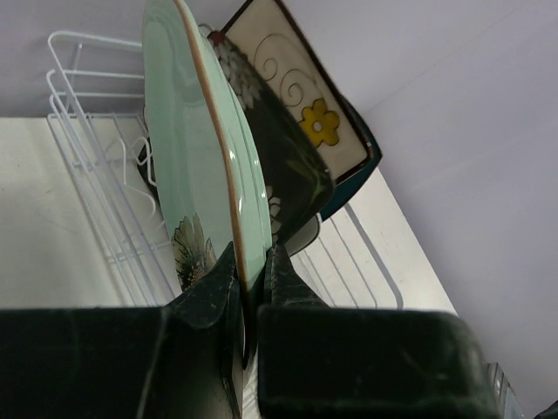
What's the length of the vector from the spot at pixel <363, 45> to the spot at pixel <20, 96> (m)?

Approx. 0.497 m.

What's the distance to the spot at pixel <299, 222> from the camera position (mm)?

Approx. 298 mm.

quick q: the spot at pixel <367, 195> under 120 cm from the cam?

Yes.

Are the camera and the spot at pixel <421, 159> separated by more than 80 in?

No.

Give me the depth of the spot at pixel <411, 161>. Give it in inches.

Approx. 35.5 in.

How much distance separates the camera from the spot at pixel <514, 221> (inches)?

Approx. 31.4 in.

